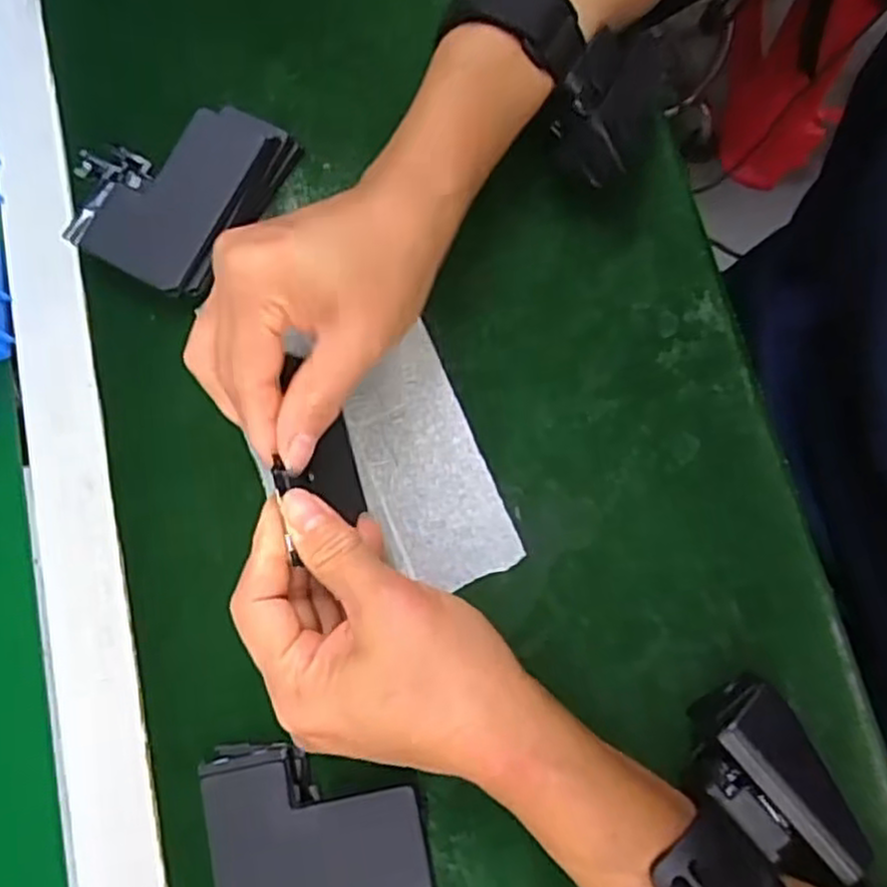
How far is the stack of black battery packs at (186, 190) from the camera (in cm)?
37.2
